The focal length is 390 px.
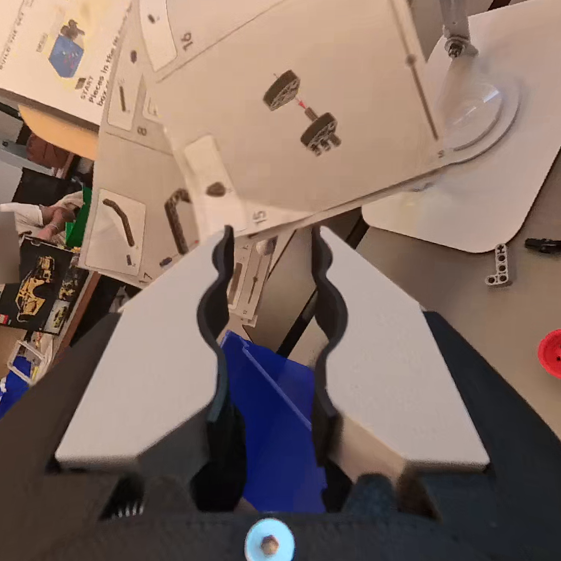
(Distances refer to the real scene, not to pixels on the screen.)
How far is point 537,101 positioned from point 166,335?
13.91 inches

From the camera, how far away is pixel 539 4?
33.5cm

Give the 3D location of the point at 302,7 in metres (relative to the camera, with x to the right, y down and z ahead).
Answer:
(0.009, -0.107, 0.152)

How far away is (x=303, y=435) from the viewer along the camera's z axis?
1.300ft

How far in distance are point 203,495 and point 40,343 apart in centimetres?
181.9

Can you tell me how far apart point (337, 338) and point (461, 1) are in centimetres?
36.1

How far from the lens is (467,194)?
1.095 ft

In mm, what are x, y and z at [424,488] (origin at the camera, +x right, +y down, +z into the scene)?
(22, 31, 60)

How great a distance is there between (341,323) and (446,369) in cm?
2.4

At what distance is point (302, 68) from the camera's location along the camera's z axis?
0.503 ft

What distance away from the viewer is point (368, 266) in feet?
0.361

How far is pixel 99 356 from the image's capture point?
0.267ft

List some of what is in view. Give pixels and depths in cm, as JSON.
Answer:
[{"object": "stand", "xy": [480, 159], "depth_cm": 33.4}, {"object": "table", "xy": [479, 322], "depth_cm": 29.9}, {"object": "instruction booklet", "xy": [292, 103], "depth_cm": 15.6}]

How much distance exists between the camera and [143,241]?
0.259 meters

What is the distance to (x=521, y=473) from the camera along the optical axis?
0.204 feet
